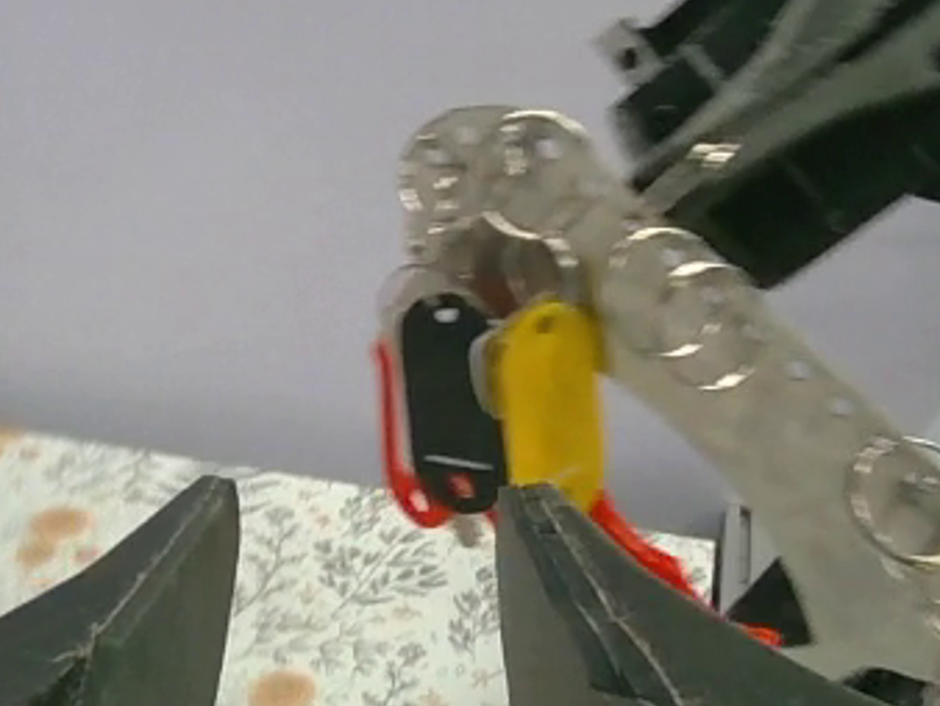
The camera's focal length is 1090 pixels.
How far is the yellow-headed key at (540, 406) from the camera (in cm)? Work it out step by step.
Real span ≈ 1.9 cm
Edges: (495, 409), (598, 404)
Apparent span = √((598 - 495)² + (409 - 404)²) = 103 px
Depth = focal length × real span / apparent span = 1090 × 1.9 / 103 = 20.1 cm
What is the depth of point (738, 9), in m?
0.253
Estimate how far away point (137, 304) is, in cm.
92.7
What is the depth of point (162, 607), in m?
0.104
